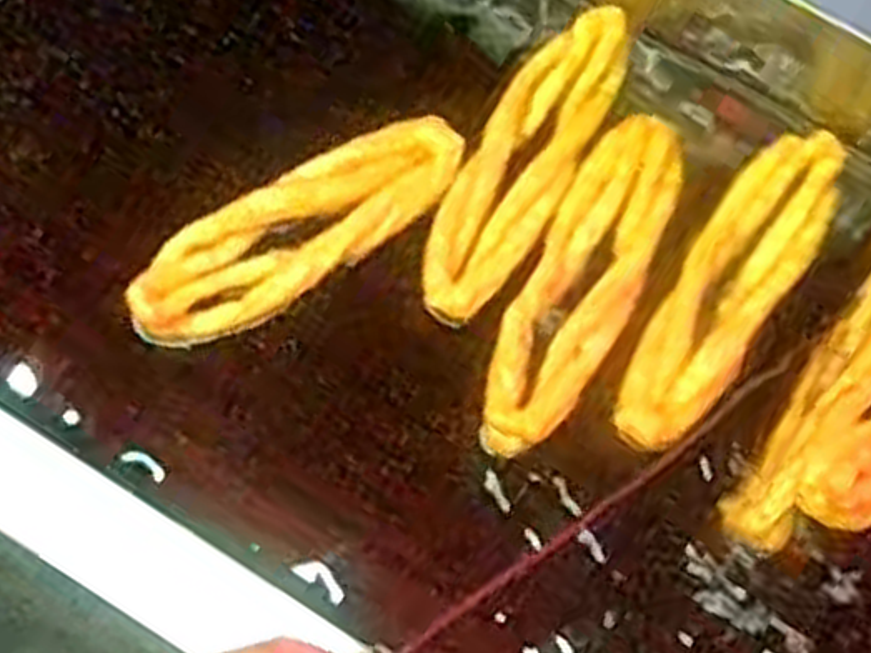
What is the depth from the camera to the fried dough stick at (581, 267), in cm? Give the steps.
Opposite edges: (665, 124), (495, 456)
True size across the view: about 23.9 cm
Apparent size = sqrt((665 - 495)^2 + (456 - 124)^2) = 373 px
Focal length: about 1320 px
Depth = focal length * true size / apparent size = 1320 * 23.9 / 373 = 84.6 cm
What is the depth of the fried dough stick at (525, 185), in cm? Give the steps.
Opposite edges: (612, 6), (433, 317)
True size across the view: about 23.3 cm
Apparent size = sqrt((612 - 433)^2 + (317 - 6)^2) = 359 px
Depth = focal length * true size / apparent size = 1320 * 23.3 / 359 = 85.7 cm
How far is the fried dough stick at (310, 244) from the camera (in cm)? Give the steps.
Opposite edges: (130, 326), (464, 142)
True size across the view: about 24.6 cm
Apparent size = sqrt((464 - 130)^2 + (326 - 142)^2) = 381 px
Depth = focal length * true size / apparent size = 1320 * 24.6 / 381 = 85.2 cm
